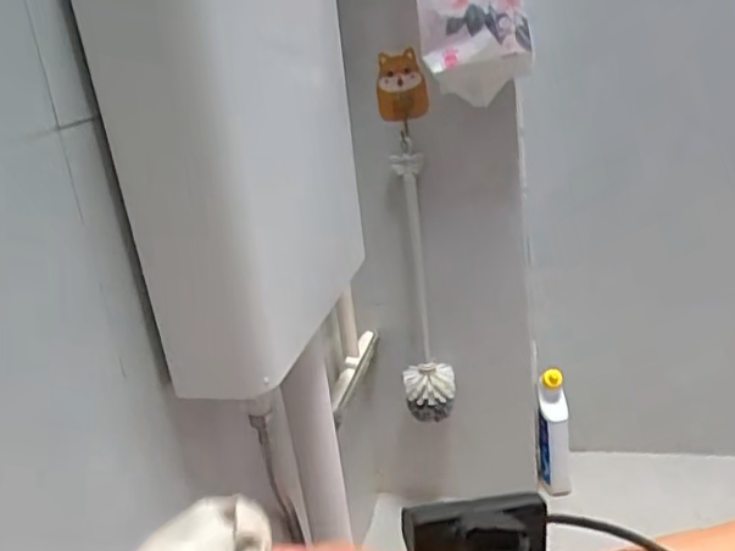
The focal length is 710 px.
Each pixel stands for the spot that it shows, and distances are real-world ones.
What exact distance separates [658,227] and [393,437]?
62.0 centimetres

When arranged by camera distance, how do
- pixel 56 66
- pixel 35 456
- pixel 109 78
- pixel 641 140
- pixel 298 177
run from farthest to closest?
pixel 641 140 > pixel 298 177 > pixel 109 78 > pixel 35 456 > pixel 56 66

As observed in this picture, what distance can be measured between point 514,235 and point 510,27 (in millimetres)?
421

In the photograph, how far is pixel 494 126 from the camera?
106.9 centimetres

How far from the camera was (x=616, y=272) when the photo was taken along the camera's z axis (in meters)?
1.284

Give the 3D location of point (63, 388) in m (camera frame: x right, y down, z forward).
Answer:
(-0.231, 0.086, 0.536)

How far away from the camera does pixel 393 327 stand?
1.202m

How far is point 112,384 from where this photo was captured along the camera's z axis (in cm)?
55.7

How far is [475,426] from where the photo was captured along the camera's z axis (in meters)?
1.341

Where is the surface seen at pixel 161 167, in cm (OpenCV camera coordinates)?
(-23.7, -12.4, 81.4)

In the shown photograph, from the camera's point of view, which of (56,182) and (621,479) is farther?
(621,479)

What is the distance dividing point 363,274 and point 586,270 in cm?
50.1

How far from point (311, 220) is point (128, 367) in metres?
0.462

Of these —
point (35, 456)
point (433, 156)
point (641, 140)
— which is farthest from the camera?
point (641, 140)

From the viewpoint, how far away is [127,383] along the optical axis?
566 millimetres

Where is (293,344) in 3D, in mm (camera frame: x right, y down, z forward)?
(-124, 115, 1188)

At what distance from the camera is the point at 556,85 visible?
1.108 meters

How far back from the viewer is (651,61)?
122.3 centimetres

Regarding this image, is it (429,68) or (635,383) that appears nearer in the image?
(429,68)

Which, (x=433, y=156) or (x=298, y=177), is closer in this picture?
(x=298, y=177)

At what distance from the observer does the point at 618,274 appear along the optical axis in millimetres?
1287

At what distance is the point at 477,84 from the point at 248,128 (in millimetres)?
360

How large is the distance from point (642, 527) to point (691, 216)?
0.576 metres
